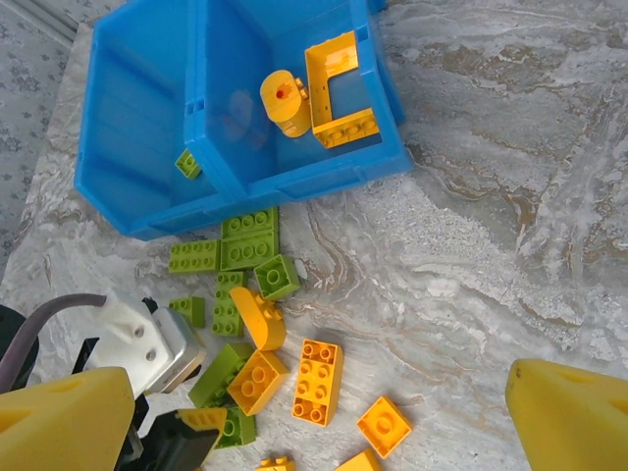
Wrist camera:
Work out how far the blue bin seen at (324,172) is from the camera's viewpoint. approx. 31 centimetres
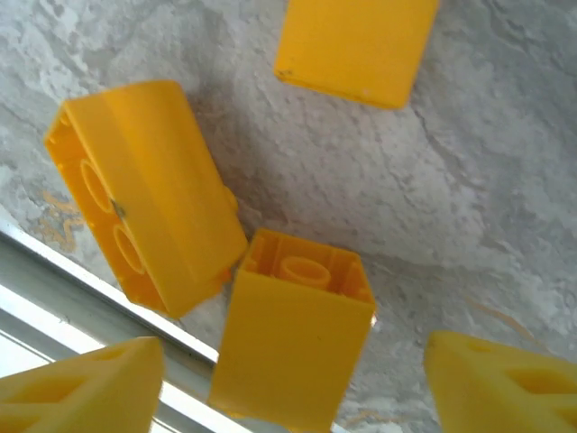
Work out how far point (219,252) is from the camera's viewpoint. approx. 8 centimetres
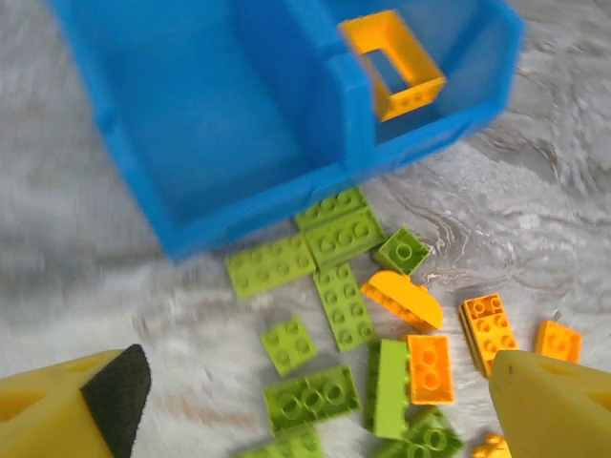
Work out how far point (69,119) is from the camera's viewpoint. approx. 32 centimetres
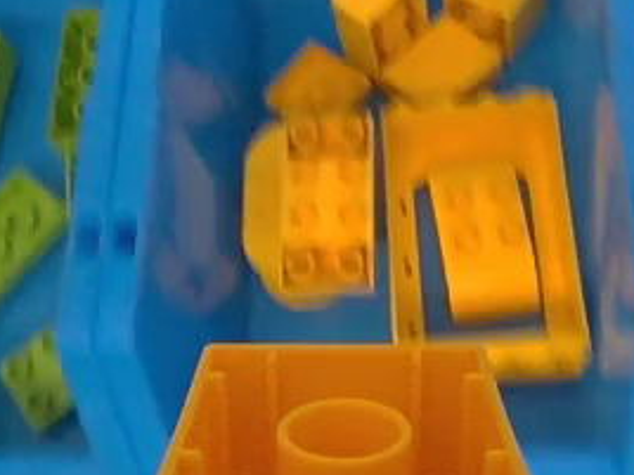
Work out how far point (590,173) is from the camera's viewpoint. approx. 30 centimetres
